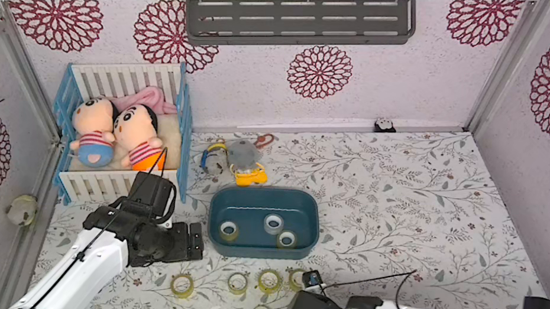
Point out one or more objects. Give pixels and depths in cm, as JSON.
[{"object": "grey plush toy blue straps", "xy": [214, 158], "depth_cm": 111.2}, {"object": "pink blanket", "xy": [154, 97], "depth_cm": 112.6}, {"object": "large yellow tape roll", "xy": [182, 286], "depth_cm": 94.7}, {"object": "blue plush doll", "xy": [94, 119], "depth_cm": 107.4}]
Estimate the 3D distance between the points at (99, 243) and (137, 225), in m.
0.057
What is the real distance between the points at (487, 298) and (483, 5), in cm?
65.7
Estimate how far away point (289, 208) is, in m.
1.070
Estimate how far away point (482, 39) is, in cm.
108.8
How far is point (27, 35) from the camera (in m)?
1.050
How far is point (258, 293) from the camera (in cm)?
93.5
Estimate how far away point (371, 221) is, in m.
1.057
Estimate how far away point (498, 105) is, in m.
1.174
